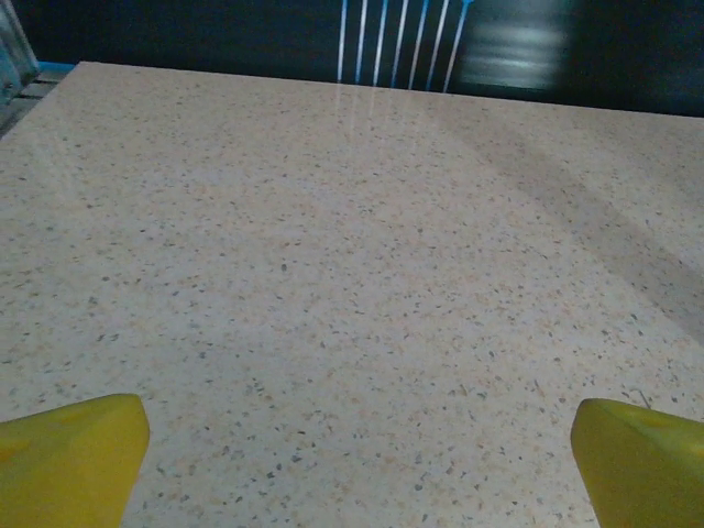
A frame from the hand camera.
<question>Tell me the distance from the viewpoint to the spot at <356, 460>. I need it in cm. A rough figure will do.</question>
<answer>Approx. 19 cm</answer>
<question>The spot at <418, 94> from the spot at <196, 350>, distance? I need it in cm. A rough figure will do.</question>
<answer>Approx. 33 cm</answer>
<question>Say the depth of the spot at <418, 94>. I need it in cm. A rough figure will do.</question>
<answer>Approx. 42 cm</answer>
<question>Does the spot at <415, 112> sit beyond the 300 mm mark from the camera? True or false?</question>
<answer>True</answer>
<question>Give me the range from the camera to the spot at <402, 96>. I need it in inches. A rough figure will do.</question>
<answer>Approx. 16 in</answer>
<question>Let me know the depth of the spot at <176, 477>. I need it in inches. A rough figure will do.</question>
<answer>Approx. 7 in</answer>
